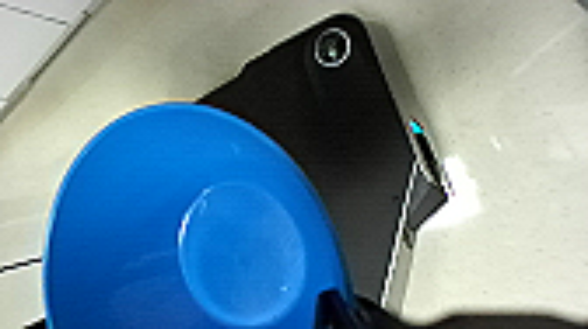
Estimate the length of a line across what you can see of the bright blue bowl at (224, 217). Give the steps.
Actual size ≈ 14.2 cm
Edges: (54, 217), (327, 217)
Size in the image = 327 - 54 = 273 px
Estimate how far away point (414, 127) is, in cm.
45.7
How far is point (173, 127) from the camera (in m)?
0.165
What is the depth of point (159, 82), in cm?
98.1
